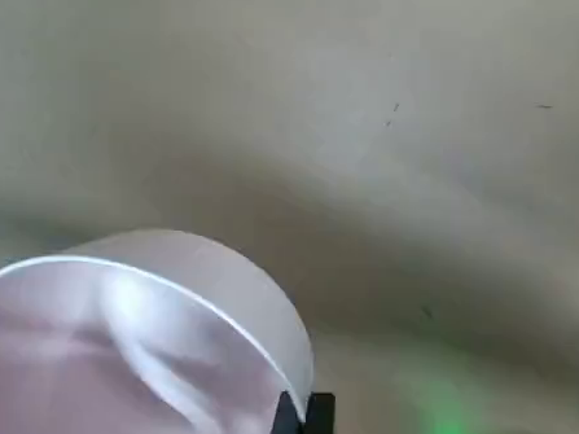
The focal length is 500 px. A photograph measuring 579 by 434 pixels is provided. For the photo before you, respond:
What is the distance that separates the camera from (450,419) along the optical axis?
548mm

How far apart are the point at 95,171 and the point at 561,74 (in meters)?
0.313

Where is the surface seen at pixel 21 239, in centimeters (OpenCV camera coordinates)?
(-19.0, 1.6, 37.5)

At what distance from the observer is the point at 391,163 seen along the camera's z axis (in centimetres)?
35.0

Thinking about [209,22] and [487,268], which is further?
[487,268]

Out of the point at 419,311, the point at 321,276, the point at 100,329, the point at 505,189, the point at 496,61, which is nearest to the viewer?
the point at 100,329

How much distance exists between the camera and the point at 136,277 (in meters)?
0.171

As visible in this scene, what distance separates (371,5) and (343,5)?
16 millimetres

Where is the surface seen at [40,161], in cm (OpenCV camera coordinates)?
(-15.9, -3.5, 34.0)

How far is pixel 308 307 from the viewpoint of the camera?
43.1cm

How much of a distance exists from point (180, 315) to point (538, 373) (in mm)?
467

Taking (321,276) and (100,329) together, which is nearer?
(100,329)

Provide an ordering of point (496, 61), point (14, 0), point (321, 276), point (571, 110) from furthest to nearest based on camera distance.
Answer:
point (321, 276) → point (571, 110) → point (496, 61) → point (14, 0)

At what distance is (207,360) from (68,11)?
0.697 ft

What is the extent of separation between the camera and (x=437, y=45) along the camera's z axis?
302mm

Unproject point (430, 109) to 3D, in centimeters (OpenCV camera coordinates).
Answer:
(9.3, -7.1, 32.6)

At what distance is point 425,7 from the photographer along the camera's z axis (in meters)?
0.289

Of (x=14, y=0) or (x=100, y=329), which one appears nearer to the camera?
(x=100, y=329)

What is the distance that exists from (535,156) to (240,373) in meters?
0.278

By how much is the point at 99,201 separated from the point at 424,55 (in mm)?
237

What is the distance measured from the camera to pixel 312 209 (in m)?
0.370

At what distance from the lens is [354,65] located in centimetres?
30.8

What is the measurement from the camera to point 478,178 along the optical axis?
35.9cm
